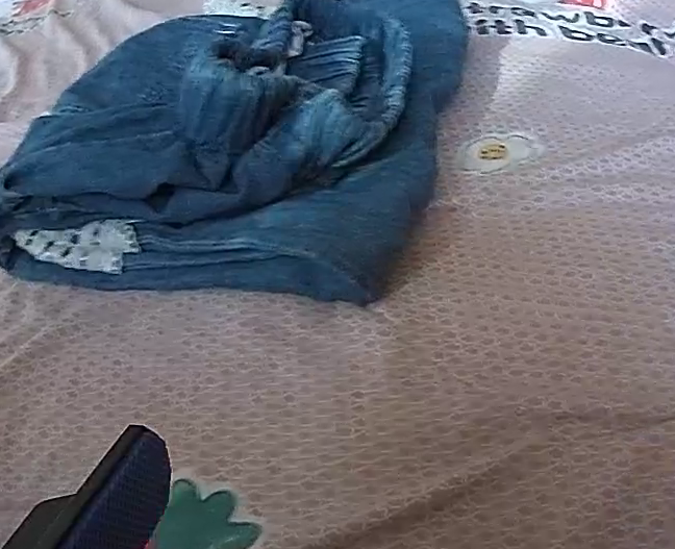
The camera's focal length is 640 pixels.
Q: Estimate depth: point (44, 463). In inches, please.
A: The camera is 7.4 inches from point (44, 463).
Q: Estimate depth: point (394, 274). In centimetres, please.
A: I'd estimate 21.5 centimetres.
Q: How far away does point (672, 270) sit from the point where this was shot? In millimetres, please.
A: Estimated at 188 millimetres.
